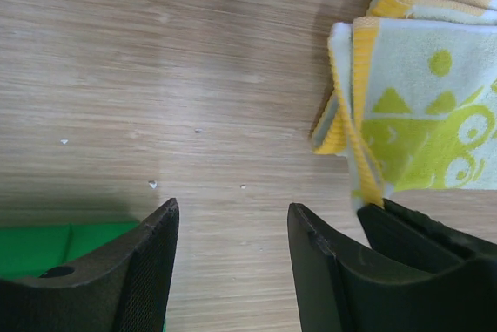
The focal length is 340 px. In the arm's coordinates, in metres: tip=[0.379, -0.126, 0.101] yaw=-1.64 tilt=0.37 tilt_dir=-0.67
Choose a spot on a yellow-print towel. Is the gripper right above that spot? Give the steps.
Yellow-print towel: at (433, 122)
Spot straight below the gripper: (207, 119)
Offset right in the picture ≈ 0.144 m
Offset up in the picture ≈ -0.001 m
Picture right, in the arm's axes = (cos(yaw), sin(yaw)) = (cos(-1.64), sin(-1.64)) = (-0.069, -0.998)
Picture up, in the arm's axes = (-sin(yaw), cos(yaw)) = (0.998, -0.069)
Move = offset right × picture right + offset up × picture up = 0.144 × (-0.069, -0.998) + (-0.001) × (0.998, -0.069) = (-0.011, -0.144) m
Target = tip + move = (0.379, -0.126) + (-0.011, -0.144) = (0.368, -0.270) m
Length of the move = √((-0.011)² + (-0.144)²) = 0.144 m
Lined up (within 0.02 m)? 0.144 ≥ 0.02, so no
